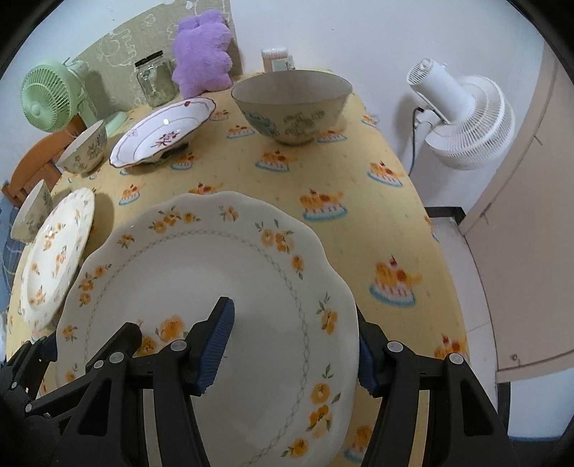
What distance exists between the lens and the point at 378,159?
0.213 metres

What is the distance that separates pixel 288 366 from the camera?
102 millimetres

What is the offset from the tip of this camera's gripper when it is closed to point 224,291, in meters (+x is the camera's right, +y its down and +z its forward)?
(-0.040, -0.008, 0.006)

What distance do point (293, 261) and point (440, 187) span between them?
1034mm

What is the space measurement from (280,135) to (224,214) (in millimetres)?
105

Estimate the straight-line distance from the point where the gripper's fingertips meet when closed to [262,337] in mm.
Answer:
24

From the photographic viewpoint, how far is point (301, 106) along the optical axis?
0.514ft

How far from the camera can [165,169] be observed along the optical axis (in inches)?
9.33

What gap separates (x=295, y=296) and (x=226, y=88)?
0.456m

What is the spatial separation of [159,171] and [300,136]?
17.9cm

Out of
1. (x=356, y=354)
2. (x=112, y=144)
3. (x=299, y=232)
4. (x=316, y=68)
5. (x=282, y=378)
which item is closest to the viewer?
(x=356, y=354)

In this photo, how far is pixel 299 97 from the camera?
0.739ft

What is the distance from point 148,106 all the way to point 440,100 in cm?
69.5

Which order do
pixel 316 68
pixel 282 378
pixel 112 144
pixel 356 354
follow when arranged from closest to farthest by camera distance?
pixel 356 354 → pixel 282 378 → pixel 112 144 → pixel 316 68

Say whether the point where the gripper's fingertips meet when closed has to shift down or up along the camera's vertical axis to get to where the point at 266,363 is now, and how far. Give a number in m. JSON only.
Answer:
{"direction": "down", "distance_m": 0.027}

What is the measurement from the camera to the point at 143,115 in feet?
1.220

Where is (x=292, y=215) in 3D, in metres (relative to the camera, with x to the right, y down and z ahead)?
(0.006, -0.025, 0.181)

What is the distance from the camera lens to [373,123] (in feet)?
0.850

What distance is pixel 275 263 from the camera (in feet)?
0.425

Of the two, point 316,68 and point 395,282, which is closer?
point 395,282

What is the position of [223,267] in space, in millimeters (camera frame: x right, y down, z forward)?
(-41, 14, 142)

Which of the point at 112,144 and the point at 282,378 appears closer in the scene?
the point at 282,378

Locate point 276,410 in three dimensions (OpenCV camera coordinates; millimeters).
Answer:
(-4, 85, 92)

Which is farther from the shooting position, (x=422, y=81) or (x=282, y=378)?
(x=422, y=81)

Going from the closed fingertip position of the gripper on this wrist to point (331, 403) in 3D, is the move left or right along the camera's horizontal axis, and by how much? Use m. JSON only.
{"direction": "right", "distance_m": 0.018}

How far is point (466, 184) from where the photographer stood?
0.776m

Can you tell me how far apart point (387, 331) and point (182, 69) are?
542 millimetres
